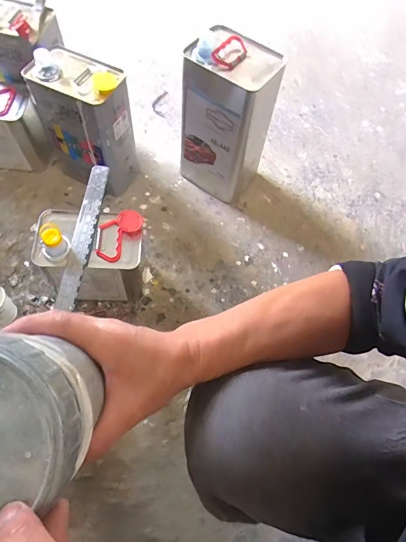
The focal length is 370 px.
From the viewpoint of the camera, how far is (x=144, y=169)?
3.017ft

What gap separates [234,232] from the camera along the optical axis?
85.1 cm

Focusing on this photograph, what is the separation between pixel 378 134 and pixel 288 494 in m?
1.00

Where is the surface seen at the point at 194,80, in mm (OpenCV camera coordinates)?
(-16, -343, 667)

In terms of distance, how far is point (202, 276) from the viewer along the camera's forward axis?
2.611 ft

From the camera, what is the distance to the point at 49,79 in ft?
2.21

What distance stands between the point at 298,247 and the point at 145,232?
346mm

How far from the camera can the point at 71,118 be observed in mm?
705

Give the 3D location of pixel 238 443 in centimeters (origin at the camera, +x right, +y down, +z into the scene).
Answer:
(2.7, 13.0, 28.0)

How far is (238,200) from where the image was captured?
881 millimetres

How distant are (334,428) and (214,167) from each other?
0.63 metres

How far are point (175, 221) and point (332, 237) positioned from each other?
36.6cm

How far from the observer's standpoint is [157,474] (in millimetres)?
626

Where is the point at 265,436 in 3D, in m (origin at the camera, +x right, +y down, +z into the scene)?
(0.048, 0.126, 0.282)

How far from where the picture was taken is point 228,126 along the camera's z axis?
0.71 m

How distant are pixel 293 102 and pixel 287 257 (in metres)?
0.49

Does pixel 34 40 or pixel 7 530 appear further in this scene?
pixel 34 40

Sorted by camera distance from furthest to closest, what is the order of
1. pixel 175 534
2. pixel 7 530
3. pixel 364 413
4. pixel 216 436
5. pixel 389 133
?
pixel 389 133 → pixel 175 534 → pixel 364 413 → pixel 216 436 → pixel 7 530

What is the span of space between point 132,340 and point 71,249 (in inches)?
15.54

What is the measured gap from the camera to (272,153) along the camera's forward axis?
3.119 feet

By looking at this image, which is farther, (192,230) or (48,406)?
(192,230)

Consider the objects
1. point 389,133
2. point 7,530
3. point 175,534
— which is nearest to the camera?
point 7,530

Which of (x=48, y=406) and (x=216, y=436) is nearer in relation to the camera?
(x=48, y=406)
